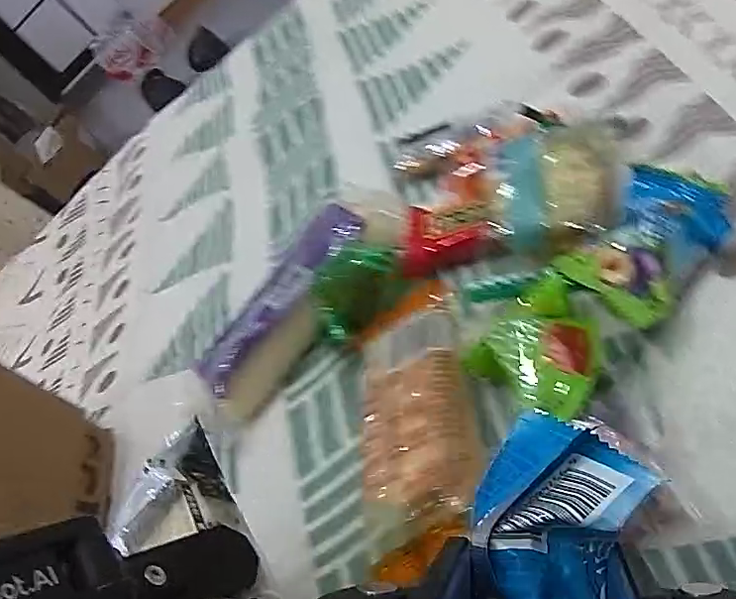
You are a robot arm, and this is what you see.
1. Where along the depth axis is the blue packet @ (558,519), counting from the camera? Give it in cm. Answer "N/A" if you can't see it.
Somewhere near 12.4 cm.
2. What is the distance between the camera and point (312,76)? Give it in cm.
I'd say 51.5 cm.
